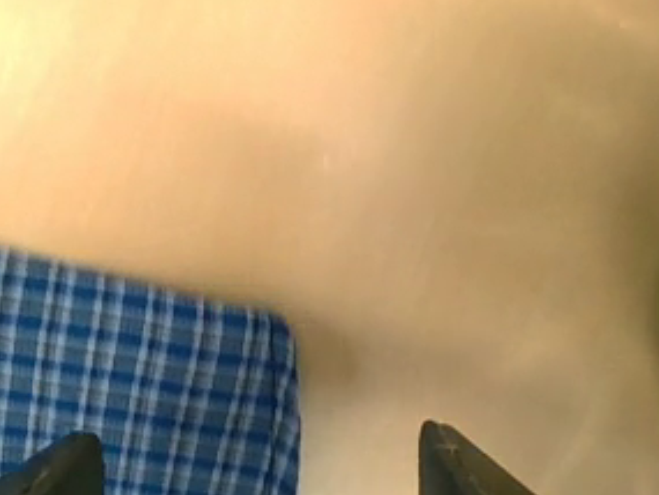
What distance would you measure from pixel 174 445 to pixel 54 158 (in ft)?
0.20

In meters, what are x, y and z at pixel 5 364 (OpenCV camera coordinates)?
(-0.062, 0.022, 0.171)

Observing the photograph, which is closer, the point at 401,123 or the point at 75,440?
the point at 75,440

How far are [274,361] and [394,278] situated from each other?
2.9cm

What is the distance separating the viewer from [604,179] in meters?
0.19

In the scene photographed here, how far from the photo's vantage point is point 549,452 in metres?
0.19

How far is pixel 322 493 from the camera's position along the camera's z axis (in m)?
0.19

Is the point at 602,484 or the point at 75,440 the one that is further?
the point at 602,484

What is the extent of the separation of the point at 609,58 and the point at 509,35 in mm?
21

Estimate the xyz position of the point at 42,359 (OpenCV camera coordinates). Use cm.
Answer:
(-5.5, 2.2, 17.2)

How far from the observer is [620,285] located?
190 mm

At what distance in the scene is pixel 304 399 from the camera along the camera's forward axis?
18.3 centimetres

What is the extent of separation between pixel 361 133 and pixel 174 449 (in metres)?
0.07

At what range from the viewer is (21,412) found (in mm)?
173

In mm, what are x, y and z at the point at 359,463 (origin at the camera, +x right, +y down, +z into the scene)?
(6, 45, 187)

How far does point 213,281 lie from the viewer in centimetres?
17.7

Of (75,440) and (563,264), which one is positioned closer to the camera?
(75,440)

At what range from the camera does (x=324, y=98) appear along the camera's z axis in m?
0.17

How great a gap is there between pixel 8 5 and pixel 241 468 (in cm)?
9.8

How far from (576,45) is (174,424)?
10.8 cm

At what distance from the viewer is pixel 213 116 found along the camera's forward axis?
17.2 centimetres
